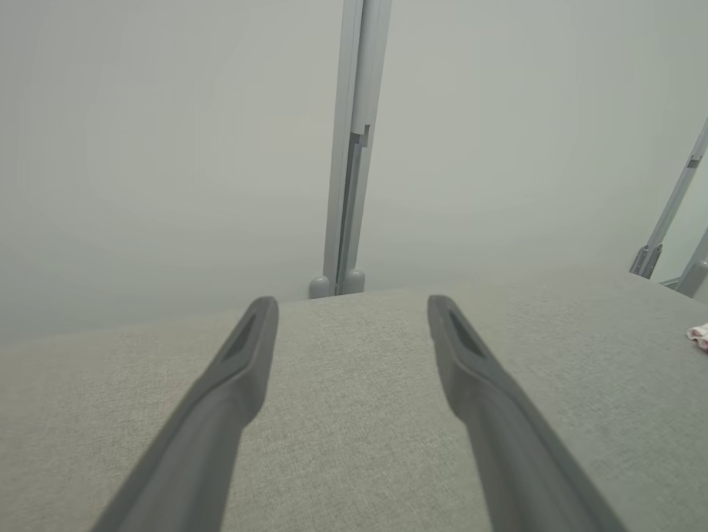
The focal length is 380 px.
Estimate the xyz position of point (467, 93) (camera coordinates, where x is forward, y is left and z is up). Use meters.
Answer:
(0.658, -0.198, 0.298)

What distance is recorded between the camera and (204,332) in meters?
0.321

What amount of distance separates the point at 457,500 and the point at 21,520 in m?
0.212

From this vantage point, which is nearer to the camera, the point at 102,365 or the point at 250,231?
the point at 102,365

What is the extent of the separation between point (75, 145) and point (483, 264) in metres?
0.770

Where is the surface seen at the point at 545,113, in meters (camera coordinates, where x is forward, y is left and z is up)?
(0.741, -0.377, 0.300)

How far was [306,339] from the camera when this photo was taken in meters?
0.315

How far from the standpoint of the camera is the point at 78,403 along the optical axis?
23.3 centimetres

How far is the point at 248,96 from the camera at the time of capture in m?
0.520

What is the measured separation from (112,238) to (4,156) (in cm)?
14.5

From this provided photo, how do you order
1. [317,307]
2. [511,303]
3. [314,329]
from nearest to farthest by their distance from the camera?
[314,329] → [317,307] → [511,303]

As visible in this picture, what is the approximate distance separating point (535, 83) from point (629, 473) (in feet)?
2.277

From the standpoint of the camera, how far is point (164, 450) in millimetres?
60

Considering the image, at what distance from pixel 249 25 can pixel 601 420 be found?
56.5 centimetres

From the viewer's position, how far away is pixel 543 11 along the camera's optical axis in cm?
64.1

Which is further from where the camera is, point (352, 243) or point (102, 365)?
point (352, 243)

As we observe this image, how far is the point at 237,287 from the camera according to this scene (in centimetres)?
63.3

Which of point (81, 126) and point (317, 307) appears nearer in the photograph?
point (317, 307)

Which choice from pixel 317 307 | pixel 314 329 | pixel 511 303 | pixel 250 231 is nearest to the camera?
pixel 314 329

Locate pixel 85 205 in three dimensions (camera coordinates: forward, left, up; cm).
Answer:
(48.8, 34.8, 7.9)

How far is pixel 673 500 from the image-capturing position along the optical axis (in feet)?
0.658

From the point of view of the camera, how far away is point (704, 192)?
39.79 inches

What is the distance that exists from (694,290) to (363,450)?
1224 mm
